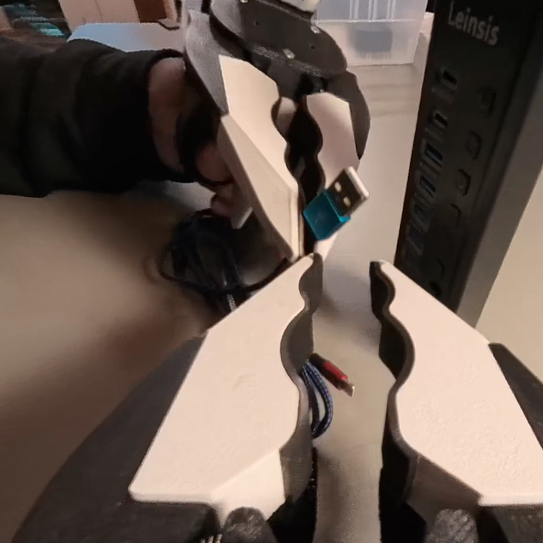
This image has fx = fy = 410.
- In this picture, how far from the camera is the spot at [66, 2]?
(A) 26.5in
(B) 46.1in
(C) 80.3in
(D) 139.8in
- (D) 139.8in
- What distance separates the spot at [115, 180] from the camera?
(A) 8.8in
(B) 13.5in
(C) 20.8in
- (B) 13.5in
- What depth would a depth sensor at the camera report for the spot at [255, 181]?
(A) 4.5in
(B) 3.1in
(C) 6.4in
- (C) 6.4in
- In this picture, how far from the camera is the spot at [515, 29]?
(A) 3.9in
(B) 7.1in
- (A) 3.9in
